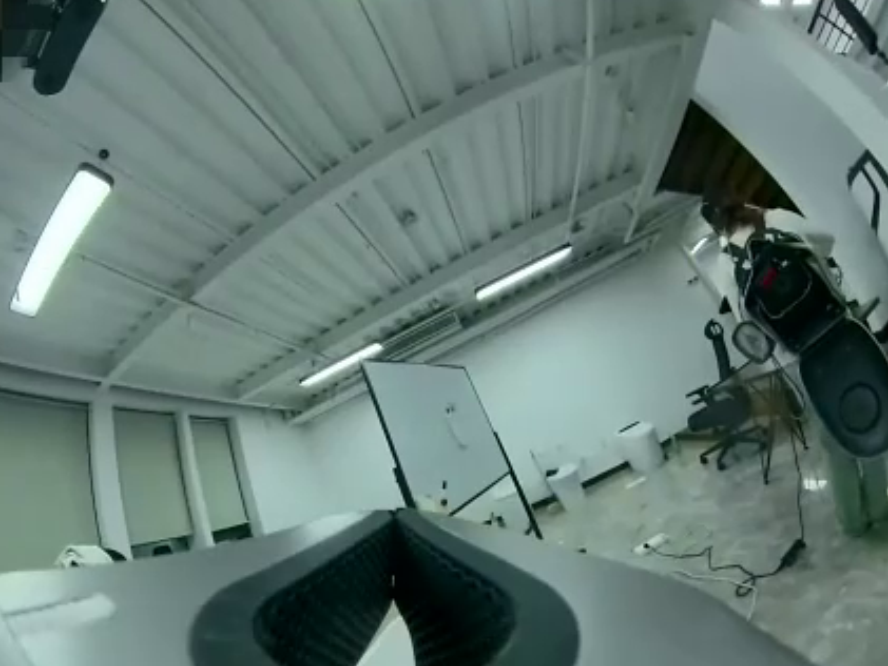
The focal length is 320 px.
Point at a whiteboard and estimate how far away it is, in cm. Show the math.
Pixel: (444, 431)
Edges: (407, 363), (469, 499)
Span in pixels = sqrt((469 - 407)^2 + (499 - 363)^2) = 149 px
True span: about 86.8 cm
Distance = focal length * true span / span in pixels = 320 * 86.8 / 149 = 186.4 cm
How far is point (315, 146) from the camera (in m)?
1.630
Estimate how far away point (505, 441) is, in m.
4.030
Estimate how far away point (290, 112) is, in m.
1.394
